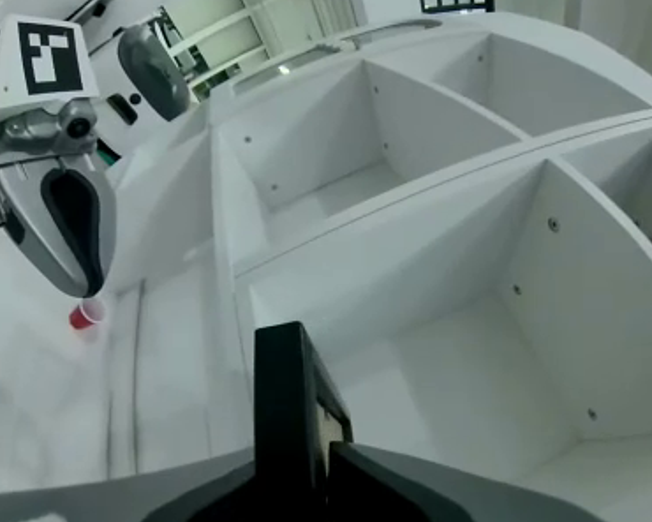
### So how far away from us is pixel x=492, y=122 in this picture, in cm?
It's roughly 27.2 cm from the lens.

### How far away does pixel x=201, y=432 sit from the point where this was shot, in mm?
Roughly 386 mm from the viewpoint.

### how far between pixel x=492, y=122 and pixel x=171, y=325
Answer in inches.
It comes to 27.6 in.

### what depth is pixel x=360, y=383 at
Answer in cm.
Somewhere near 36.9 cm.

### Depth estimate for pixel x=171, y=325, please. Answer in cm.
56.8 cm or so.

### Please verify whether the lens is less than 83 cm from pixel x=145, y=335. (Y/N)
Y

